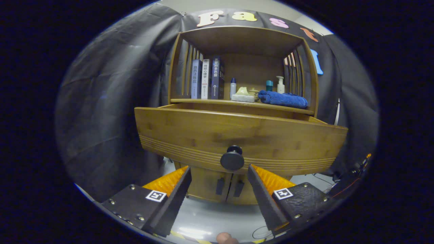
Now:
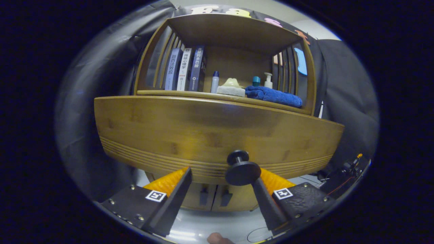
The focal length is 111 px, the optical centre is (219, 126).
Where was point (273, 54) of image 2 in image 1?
[282, 57]
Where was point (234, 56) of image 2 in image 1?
[249, 61]
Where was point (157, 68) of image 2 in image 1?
[183, 78]
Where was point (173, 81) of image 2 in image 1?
[197, 89]
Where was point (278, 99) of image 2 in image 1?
[283, 102]
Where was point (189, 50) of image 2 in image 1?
[207, 61]
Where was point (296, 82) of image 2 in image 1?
[303, 84]
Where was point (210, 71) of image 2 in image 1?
[228, 77]
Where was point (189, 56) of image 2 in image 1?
[208, 67]
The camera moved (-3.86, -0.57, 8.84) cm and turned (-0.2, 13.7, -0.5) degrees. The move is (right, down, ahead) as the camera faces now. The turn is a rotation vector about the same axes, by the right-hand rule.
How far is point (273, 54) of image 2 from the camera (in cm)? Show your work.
Same point in image 1: (282, 57)
Lens distortion: too large to triangulate
Depth by eye ≈ 47.8 cm
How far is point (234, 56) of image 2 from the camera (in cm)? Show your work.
Same point in image 1: (249, 61)
Lens distortion: too large to triangulate
Depth by eye ≈ 52.5 cm
